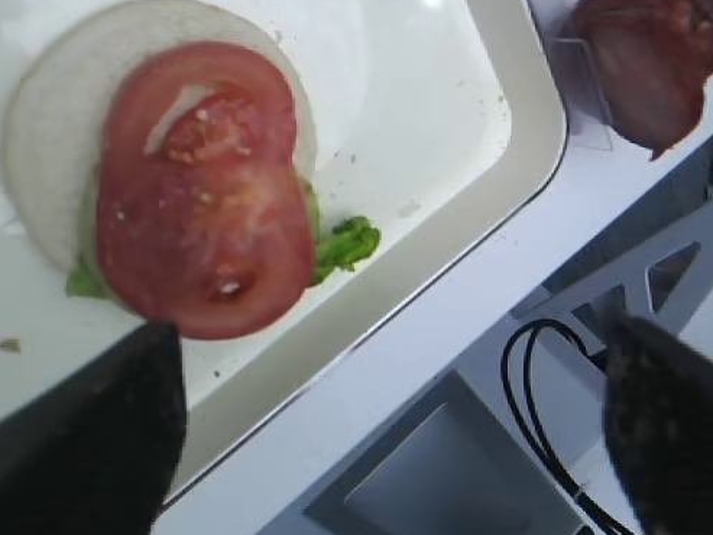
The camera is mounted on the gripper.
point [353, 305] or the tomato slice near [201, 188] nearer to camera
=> The tomato slice near [201, 188].
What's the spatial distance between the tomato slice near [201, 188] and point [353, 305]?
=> 8.6 cm.
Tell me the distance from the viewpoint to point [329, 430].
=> 30.7 cm.
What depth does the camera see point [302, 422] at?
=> 30.0 cm.
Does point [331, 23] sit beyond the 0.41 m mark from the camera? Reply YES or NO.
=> NO.
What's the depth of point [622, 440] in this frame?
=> 11.4 cm.
